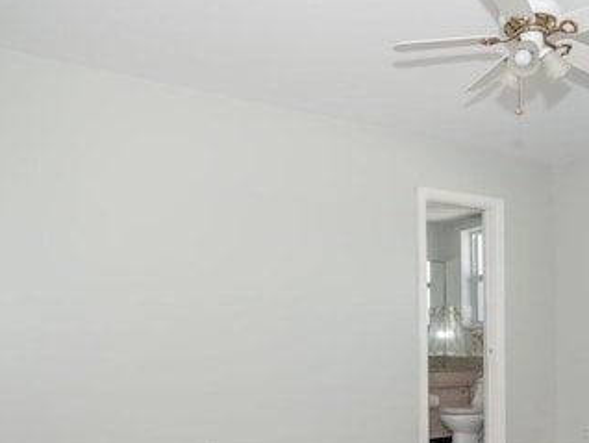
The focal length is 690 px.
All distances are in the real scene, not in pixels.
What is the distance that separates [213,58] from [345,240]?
4.54 ft

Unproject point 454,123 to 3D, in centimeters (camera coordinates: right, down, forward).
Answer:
(106, -65, 458)

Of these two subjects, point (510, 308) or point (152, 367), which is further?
point (510, 308)

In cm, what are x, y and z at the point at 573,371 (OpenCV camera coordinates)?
(218, 117, 509)

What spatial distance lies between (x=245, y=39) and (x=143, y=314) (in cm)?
153

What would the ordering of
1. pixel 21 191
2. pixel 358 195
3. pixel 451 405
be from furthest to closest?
pixel 451 405, pixel 358 195, pixel 21 191

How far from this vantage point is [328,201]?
4487 millimetres

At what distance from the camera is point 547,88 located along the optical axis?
3.95 metres

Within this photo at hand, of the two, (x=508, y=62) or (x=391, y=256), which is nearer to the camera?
(x=508, y=62)

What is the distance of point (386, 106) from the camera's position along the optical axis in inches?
171

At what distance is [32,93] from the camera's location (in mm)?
3844

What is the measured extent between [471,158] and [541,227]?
886mm

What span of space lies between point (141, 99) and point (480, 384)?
11.7ft

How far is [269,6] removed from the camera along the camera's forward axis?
3209mm

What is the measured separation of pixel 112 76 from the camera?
4.03m

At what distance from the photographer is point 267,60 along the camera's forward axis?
3760 mm

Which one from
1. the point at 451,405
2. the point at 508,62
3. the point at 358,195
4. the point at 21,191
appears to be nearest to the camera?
the point at 508,62

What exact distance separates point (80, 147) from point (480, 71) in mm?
2144

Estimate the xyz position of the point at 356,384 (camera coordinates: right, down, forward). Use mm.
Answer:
(396, 1048, 4370)

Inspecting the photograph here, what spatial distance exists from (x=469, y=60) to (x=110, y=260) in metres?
2.15

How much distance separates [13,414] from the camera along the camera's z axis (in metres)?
3.54

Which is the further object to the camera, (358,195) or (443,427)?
(443,427)

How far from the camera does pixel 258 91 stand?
4207 mm
